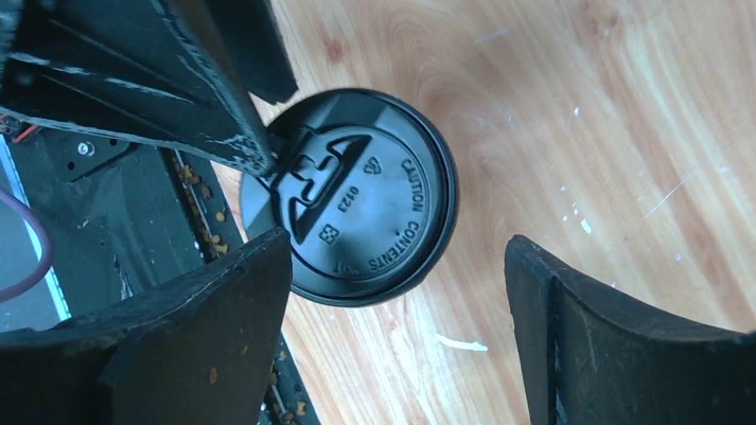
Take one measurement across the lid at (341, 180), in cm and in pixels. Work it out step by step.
True span ≈ 8.5 cm
Edges: (287, 111), (420, 281)
Span in the image = √((420 - 287)² + (281 - 111)²) = 216 px
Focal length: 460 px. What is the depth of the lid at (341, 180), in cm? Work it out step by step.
Distance from the camera = focal length × true span / span in the image = 460 × 8.5 / 216 = 18.1 cm
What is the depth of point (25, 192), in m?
0.348
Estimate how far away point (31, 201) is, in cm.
34.7
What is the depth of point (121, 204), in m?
0.334
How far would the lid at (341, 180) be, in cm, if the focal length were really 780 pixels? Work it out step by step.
Distance from the camera = focal length × true span / span in the image = 780 × 8.5 / 216 = 30.7 cm
